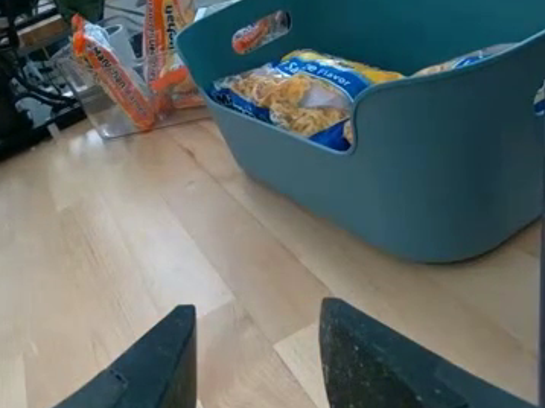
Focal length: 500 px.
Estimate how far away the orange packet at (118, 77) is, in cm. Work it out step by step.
Real span: about 14.2 cm
Endpoints: (73, 25), (156, 121)
Apparent span = sqrt((156 - 73)^2 + (121 - 25)^2) = 127 px
Depth = focal length * real span / apparent span = 500 * 14.2 / 127 = 55.9 cm
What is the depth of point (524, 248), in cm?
26.2
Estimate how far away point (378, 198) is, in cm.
27.1
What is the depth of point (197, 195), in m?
0.41
